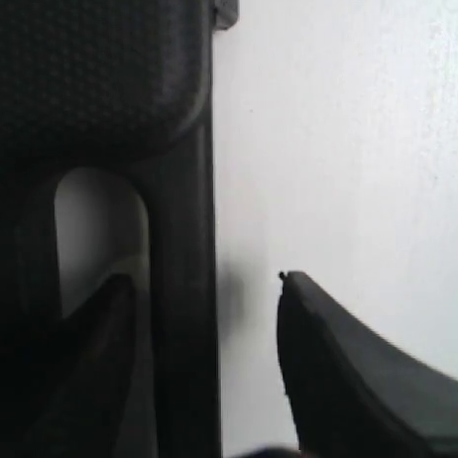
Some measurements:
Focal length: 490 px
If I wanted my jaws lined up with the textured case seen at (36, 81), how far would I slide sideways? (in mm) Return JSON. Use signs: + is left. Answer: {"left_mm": 28}
